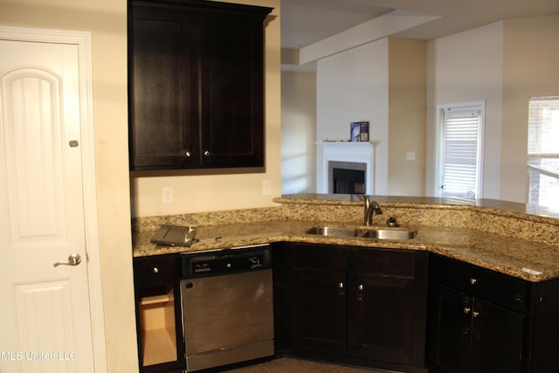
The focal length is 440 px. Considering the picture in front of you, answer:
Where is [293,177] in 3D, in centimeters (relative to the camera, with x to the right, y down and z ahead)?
(31, -19, 940)

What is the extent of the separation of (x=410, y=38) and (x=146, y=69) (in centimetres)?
440

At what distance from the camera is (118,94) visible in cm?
253

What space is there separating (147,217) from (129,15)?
1.37 metres

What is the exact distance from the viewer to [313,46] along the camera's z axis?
7.46 m

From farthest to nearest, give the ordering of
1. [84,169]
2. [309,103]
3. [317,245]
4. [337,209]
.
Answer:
1. [309,103]
2. [337,209]
3. [317,245]
4. [84,169]

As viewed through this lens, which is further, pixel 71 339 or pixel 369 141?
pixel 369 141

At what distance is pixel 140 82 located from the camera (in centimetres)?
283

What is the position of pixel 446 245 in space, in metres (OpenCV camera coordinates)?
(1.02, 0.36, 2.67)

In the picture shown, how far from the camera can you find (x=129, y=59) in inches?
110

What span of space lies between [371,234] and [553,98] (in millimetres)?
3414

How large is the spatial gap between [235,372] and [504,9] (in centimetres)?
453

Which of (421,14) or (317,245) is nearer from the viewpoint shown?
(317,245)

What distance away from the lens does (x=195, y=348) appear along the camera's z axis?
2781mm

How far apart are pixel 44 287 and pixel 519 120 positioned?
5147 millimetres

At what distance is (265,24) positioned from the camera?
342cm

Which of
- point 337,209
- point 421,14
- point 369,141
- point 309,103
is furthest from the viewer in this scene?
point 309,103

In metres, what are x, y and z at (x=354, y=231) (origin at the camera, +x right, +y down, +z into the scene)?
(0.56, 0.34, 3.27)

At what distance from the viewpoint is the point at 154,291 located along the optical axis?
3027 mm

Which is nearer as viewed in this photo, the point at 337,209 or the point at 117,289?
the point at 117,289

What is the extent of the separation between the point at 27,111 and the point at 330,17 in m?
4.36

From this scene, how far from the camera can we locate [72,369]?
254 centimetres

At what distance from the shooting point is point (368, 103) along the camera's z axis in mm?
6441
